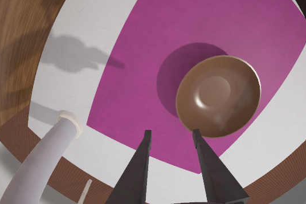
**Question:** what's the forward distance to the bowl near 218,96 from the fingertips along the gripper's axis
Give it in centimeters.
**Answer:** 16.0 centimeters

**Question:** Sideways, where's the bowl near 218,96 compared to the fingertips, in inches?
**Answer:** right by 4.7 inches

